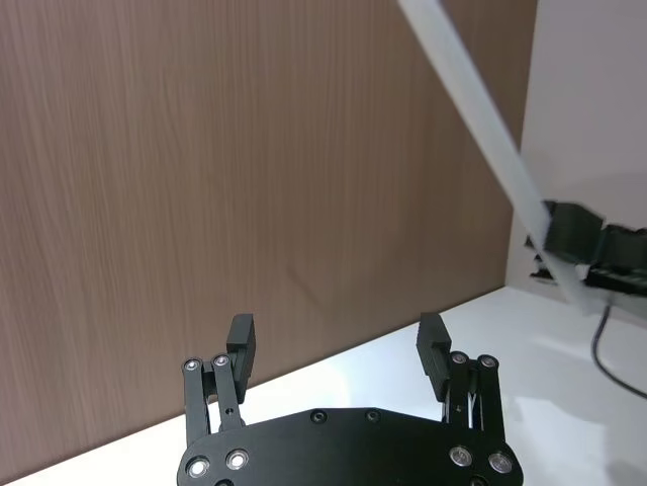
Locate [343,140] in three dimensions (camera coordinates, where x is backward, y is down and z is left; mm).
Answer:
(-519, -136, -27)

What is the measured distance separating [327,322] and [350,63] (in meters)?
0.349

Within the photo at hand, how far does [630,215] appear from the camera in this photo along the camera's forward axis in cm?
67.0

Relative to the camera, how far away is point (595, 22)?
2.168ft

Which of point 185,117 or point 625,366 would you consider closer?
point 185,117

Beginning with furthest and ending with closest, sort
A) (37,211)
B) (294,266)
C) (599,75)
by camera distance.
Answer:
(599,75)
(294,266)
(37,211)

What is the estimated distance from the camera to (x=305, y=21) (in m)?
0.450

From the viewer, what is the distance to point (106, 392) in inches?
16.04

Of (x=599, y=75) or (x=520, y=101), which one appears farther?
(x=520, y=101)

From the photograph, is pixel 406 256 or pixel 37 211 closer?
pixel 37 211

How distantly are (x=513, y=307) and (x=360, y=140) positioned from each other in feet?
1.548

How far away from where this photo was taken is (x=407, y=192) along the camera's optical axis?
61.6 centimetres

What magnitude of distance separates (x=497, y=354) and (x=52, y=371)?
1.867ft

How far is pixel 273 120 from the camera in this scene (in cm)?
45.2

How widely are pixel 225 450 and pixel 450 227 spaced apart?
0.638m

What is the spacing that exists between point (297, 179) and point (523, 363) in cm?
41.8

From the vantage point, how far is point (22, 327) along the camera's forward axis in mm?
351

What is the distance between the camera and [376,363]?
1.864ft

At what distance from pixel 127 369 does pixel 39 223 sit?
17.2 cm

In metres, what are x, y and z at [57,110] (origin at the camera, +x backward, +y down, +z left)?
(-0.331, -0.113, 0.223)

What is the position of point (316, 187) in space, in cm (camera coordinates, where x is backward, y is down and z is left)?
(-51.0, -7.3, 0.7)

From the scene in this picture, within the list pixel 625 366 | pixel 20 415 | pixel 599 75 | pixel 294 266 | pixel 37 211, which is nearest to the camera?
pixel 37 211

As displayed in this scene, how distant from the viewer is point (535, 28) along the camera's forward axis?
0.732 metres
